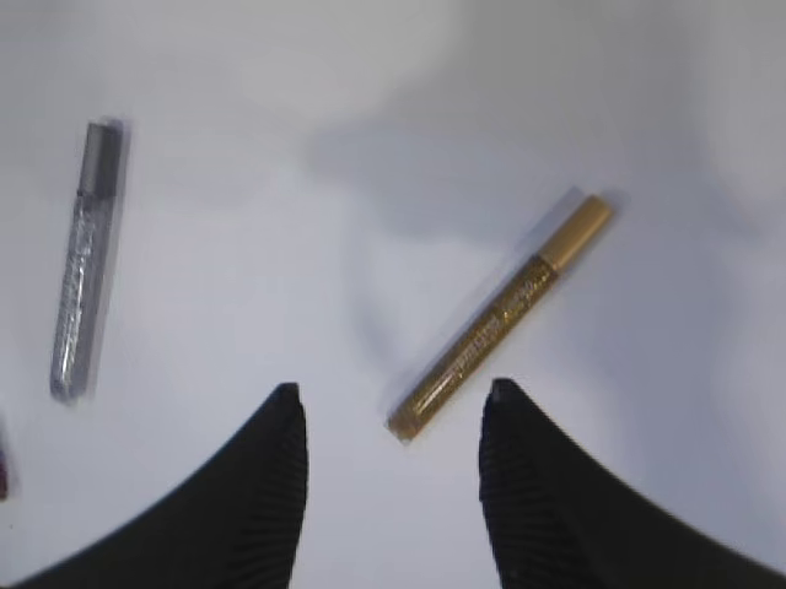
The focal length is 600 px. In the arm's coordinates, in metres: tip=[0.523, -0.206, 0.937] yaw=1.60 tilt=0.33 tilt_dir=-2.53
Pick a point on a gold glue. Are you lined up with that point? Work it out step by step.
Gold glue: at (502, 318)
Where the gripper would land: (445, 280)
Error right in the image: about 0.025 m
Error up in the image: about -0.014 m
Image right, in the arm's axes = (cos(yaw), sin(yaw)) = (cos(1.60), sin(1.60)) = (-0.029, 1.000)
Image up, in the arm's axes = (-sin(yaw), cos(yaw)) = (-1.000, -0.029)
Move = error right * image right + error up * image up = 0.025 * (-0.029, 1.000) + (-0.014) * (-1.000, -0.029) = (0.013, 0.025) m
Goal = tip + move = (0.523, -0.206) + (0.013, 0.025) = (0.536, -0.181) m
Distance to move = sqrt(0.013^2 + 0.025^2) = 0.028 m
Lined up (within 0.02 m)? 0.028 >= 0.02, so no
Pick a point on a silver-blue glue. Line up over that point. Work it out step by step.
Silver-blue glue: at (82, 260)
Where the gripper would land: (445, 280)
Error right in the image: about -0.166 m
Error up in the image: about 0.007 m
Image right, in the arm's axes = (cos(yaw), sin(yaw)) = (cos(1.60), sin(1.60)) = (-0.029, 1.000)
Image up, in the arm's axes = (-sin(yaw), cos(yaw)) = (-1.000, -0.029)
Move = error right * image right + error up * image up = -0.166 * (-0.029, 1.000) + 0.007 * (-1.000, -0.029) = (-0.002, -0.166) m
Goal = tip + move = (0.523, -0.206) + (-0.002, -0.166) = (0.521, -0.372) m
Distance to move = sqrt((-0.002)^2 + (-0.166)^2) = 0.166 m
Lined up before the move (within 0.02 m)? 0.166 >= 0.02, so no
